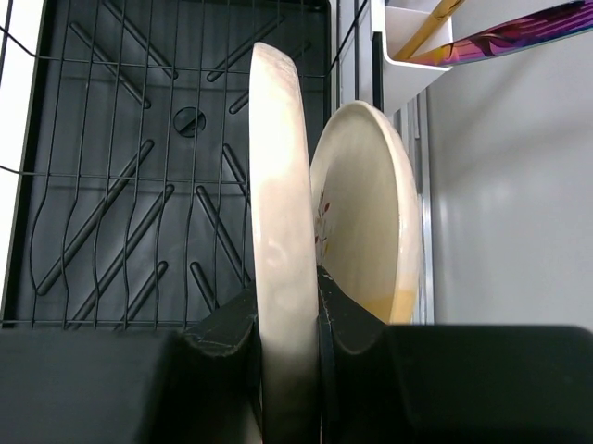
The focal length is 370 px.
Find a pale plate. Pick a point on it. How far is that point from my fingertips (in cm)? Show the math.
Where the fingertips would meet: pixel (293, 271), depth ≈ 14.9 cm
Pale plate: pixel (281, 185), depth ≈ 8.5 cm
Forward = object depth - fingertip depth = 8.5 - 14.9 = -6.4 cm
Right of the fingertips ≈ -0.3 cm
Down from the fingertips ≈ -2.9 cm
Straight-line distance = √(forward² + right² + down²) = √((-6.4)² + (-0.3)² + (-2.9)²) = 7.0 cm
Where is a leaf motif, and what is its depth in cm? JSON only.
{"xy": [322, 209], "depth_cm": 31.0}
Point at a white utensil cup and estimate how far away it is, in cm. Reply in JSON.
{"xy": [411, 30], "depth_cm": 27.4}
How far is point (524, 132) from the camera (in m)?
0.329
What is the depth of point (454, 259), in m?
0.432
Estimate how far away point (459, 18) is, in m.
0.389
